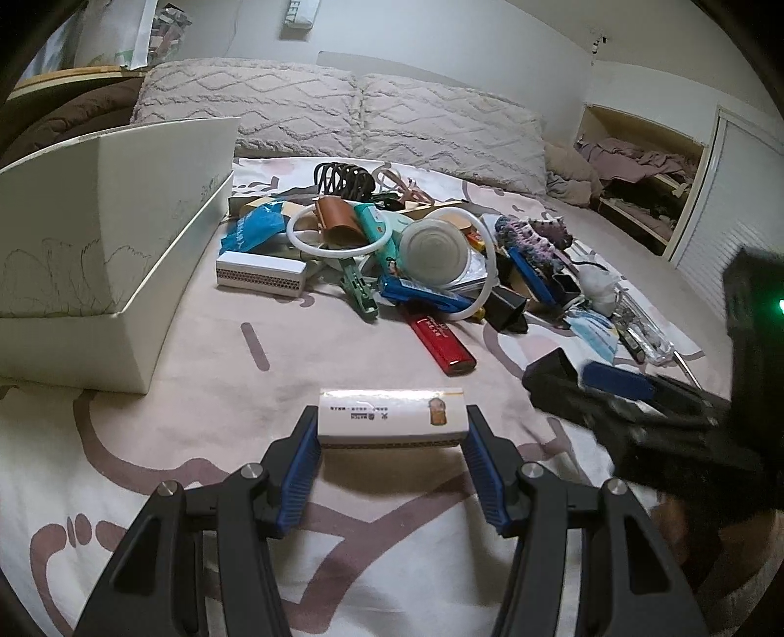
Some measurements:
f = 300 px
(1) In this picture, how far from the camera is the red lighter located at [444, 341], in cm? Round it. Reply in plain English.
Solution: The range from the camera to the red lighter located at [444, 341] is 18 centimetres.
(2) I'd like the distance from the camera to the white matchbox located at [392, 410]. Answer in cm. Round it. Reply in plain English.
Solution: Along the camera's viewing axis, the white matchbox located at [392, 410] is 10 centimetres out.
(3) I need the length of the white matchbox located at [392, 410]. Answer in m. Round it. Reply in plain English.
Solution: The physical length of the white matchbox located at [392, 410] comes to roughly 0.05 metres.
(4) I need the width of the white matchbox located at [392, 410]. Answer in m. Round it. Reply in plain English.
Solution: For the white matchbox located at [392, 410], the width is 0.02 metres.
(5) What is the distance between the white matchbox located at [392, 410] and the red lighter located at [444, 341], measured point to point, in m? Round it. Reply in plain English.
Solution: distance from the white matchbox located at [392, 410] to the red lighter located at [444, 341] is roughly 0.09 metres
